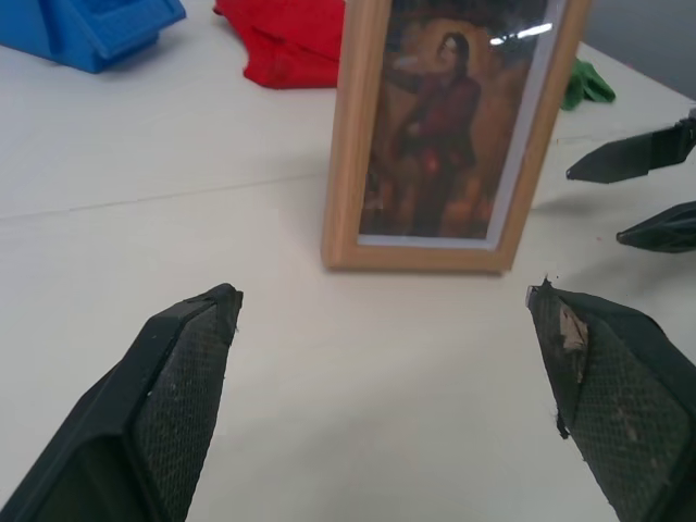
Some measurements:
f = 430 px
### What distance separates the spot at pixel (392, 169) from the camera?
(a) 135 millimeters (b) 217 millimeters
b

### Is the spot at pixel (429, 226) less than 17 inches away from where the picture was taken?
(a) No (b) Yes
b

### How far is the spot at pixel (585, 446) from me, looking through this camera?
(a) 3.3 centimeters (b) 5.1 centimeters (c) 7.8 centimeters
c

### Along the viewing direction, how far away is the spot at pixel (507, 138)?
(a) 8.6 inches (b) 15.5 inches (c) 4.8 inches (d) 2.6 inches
a

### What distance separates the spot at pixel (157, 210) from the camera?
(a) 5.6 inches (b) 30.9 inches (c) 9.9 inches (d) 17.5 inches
c

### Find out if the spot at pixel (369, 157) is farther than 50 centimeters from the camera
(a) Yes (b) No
b

